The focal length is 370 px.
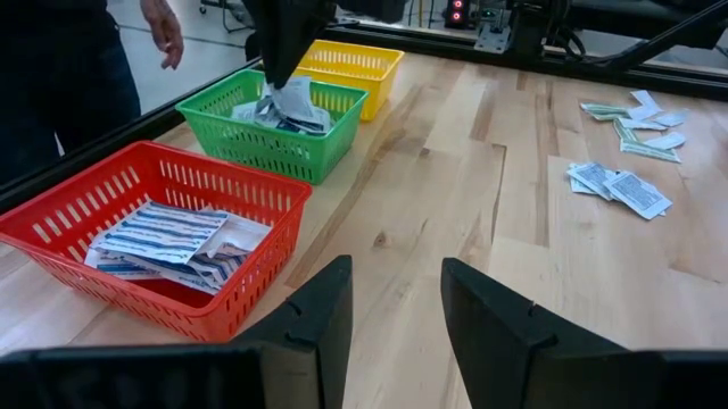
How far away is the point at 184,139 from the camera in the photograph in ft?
1.320

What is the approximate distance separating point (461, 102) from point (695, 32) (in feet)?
1.209

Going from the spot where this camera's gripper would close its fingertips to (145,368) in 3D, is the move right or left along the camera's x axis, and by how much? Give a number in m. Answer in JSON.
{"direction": "left", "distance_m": 0.032}

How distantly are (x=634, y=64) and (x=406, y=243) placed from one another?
1.811 ft

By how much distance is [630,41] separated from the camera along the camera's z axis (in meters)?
0.837

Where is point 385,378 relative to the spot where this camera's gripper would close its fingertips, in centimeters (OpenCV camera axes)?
(0.0, 7.8, 9.8)

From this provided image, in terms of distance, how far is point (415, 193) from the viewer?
13.46 inches

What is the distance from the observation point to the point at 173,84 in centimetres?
261.7

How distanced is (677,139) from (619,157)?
0.353 feet

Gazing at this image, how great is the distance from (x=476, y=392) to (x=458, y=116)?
17.03 inches

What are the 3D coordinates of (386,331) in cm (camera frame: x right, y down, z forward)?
(1.2, 7.7, 23.1)

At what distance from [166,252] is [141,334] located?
0.052m

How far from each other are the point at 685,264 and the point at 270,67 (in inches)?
14.92

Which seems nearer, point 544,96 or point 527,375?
point 527,375

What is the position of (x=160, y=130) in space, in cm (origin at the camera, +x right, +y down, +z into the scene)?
(-22.8, -8.6, 40.4)

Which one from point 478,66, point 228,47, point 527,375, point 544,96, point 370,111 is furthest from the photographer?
point 228,47

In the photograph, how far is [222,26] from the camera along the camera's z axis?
373.5 centimetres

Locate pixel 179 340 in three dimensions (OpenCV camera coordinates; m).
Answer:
(-0.112, 0.079, 0.219)

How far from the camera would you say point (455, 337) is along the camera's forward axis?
9.3 cm

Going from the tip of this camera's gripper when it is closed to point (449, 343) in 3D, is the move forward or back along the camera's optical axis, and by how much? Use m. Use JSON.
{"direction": "forward", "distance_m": 0.116}

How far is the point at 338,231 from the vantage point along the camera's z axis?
29.9 centimetres

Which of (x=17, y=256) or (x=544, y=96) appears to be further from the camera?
(x=544, y=96)

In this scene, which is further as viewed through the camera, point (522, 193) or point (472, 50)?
point (472, 50)

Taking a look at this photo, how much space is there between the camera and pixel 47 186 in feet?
1.006

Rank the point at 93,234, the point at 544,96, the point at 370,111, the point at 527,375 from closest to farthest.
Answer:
the point at 527,375 < the point at 93,234 < the point at 370,111 < the point at 544,96

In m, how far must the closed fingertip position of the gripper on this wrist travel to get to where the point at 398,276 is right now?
0.160

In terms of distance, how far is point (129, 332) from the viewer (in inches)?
8.71
